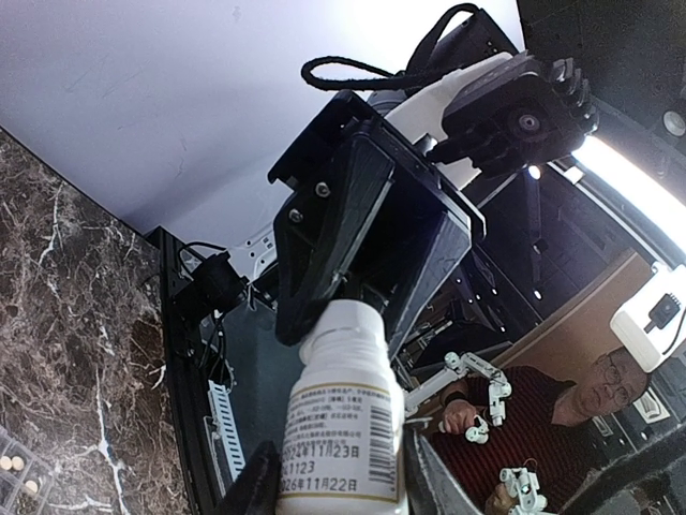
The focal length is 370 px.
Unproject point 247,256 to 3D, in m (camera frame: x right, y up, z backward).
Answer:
(-0.130, 0.003, -0.541)

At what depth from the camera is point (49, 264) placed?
0.380 m

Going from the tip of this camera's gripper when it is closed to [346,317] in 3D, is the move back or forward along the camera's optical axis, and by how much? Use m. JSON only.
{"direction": "forward", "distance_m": 0.023}

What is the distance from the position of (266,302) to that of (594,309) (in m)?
2.375

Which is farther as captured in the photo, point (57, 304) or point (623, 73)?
point (623, 73)

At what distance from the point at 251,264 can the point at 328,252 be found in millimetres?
436

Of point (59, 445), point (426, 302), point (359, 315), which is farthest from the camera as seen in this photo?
point (59, 445)

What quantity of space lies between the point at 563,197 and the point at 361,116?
13.709 feet

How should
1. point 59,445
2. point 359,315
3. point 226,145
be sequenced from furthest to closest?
1. point 226,145
2. point 59,445
3. point 359,315

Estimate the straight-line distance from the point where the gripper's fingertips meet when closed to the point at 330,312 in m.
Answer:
0.045

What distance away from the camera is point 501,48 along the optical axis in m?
0.163

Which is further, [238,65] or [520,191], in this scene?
[520,191]

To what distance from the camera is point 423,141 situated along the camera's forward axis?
0.535ft

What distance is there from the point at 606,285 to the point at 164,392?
2.842 metres

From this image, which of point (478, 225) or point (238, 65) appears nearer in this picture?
point (478, 225)

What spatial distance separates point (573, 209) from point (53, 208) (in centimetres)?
421.9

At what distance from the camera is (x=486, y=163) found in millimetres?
130

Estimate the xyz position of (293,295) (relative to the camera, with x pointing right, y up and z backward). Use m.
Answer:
(-0.014, -0.013, -0.130)

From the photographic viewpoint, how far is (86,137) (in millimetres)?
530

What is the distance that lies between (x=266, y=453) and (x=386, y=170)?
0.358ft

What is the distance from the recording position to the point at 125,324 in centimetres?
46.0

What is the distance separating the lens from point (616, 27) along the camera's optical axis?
68.96 inches

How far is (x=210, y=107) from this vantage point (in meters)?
0.596

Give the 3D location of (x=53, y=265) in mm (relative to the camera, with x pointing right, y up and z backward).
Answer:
(-368, -8, -385)

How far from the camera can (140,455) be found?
1.119ft

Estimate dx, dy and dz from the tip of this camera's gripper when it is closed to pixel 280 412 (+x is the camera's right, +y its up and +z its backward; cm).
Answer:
(-10.8, -24.8, -58.7)

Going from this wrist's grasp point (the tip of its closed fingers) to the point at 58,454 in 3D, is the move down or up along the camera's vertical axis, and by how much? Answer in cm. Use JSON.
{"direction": "down", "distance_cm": 13.3}
